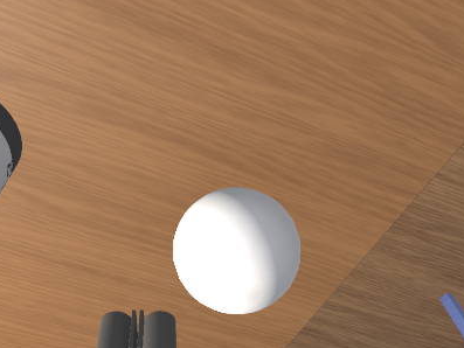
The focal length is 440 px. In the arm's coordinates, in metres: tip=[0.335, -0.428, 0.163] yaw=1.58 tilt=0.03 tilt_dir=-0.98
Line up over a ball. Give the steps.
Ball: at (236, 250)
Going straight down, the gripper lands at: (153, 179)
Error right in the image ~ 0.035 m
Error up in the image ~ -0.001 m
Image right, in the arm's axes = (cos(yaw), sin(yaw)) = (cos(1.58), sin(1.58)) = (-0.009, 1.000)
Image up, in the arm's axes = (-sin(yaw), cos(yaw)) = (-1.000, -0.009)
Move = error right * image right + error up * image up = 0.035 * (-0.009, 1.000) + (-0.001) * (-1.000, -0.009) = (0.001, 0.035) m
Goal = tip + move = (0.335, -0.428) + (0.001, 0.035) = (0.336, -0.393) m
Length of the move = sqrt(0.001**2 + 0.035**2) = 0.035 m
Lined up before moving (within 0.02 m)? 0.035 >= 0.02, so no
